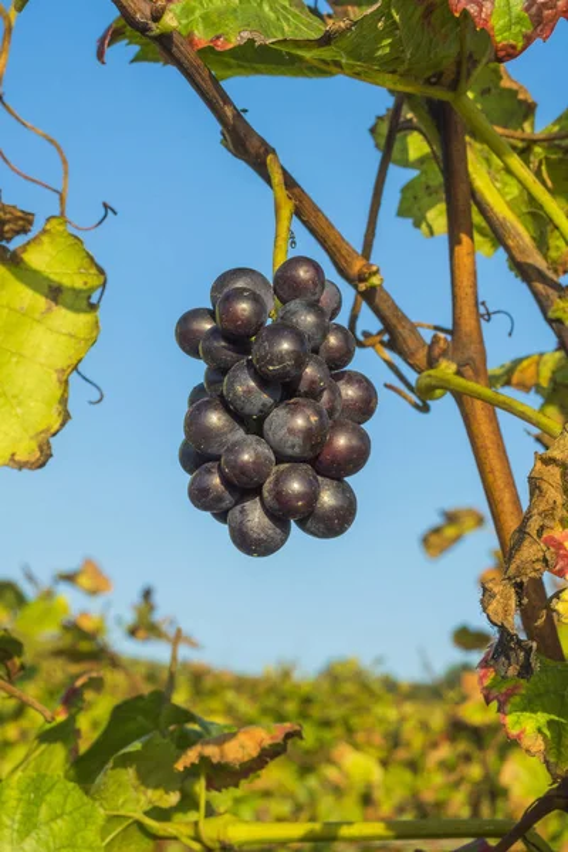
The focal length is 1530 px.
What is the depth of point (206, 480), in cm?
42.2
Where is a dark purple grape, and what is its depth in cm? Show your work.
Position in the image: (331, 510)
Edge pixels: (315, 537), (347, 483)
Size in pixels = √((347 - 315)² + (537 - 483)²) = 63 px
Actual size ≈ 1.7 cm
Distance = focal length · actual size / size in pixels = 1530 · 1.7 / 63 = 41.3 cm
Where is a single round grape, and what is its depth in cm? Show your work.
Position in the image: (256, 528)
Edge pixels: (232, 509), (280, 547)
Size in pixels = √((280 - 232)² + (547 - 509)²) = 61 px
Actual size ≈ 1.7 cm
Distance = focal length · actual size / size in pixels = 1530 · 1.7 / 61 = 42.6 cm
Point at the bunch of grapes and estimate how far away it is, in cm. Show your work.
Position in the image: (273, 408)
Edge pixels: (276, 271), (279, 547)
Size in pixels = √((279 - 276)² + (547 - 271)²) = 276 px
Actual size ≈ 7.5 cm
Distance = focal length · actual size / size in pixels = 1530 · 7.5 / 276 = 41.6 cm
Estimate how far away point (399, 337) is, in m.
0.472
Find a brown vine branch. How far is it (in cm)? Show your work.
Position in the image: (476, 372)
Edge pixels: (433, 108), (544, 653)
Size in pixels = √((544 - 433)² + (653 - 108)²) = 556 px
Actual size ≈ 16.9 cm
Distance = focal length · actual size / size in pixels = 1530 · 16.9 / 556 = 46.5 cm
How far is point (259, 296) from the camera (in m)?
0.412
